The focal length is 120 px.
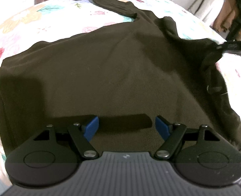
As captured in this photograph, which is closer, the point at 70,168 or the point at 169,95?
the point at 70,168

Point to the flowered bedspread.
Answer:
(24, 24)

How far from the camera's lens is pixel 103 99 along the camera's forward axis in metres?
0.16

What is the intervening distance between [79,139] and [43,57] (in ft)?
0.51

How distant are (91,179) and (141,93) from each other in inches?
5.47

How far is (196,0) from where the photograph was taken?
0.70 metres

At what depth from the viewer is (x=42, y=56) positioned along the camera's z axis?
16.3 cm

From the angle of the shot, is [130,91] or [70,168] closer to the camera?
[70,168]

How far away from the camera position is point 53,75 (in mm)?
157

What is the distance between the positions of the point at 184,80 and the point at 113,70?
13.0 cm

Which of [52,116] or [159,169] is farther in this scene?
[52,116]

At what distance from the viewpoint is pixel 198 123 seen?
166mm

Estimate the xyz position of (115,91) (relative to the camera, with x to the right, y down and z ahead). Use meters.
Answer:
(-0.006, -0.008, 0.164)

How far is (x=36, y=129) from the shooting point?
12.3cm

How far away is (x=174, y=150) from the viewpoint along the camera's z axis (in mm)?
65

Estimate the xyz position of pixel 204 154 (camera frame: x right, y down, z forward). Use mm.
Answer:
(47, 33, 53)

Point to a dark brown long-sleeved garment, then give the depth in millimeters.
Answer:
(107,72), 176 millimeters

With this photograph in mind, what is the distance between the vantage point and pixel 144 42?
229 mm

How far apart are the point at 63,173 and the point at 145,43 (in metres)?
0.24
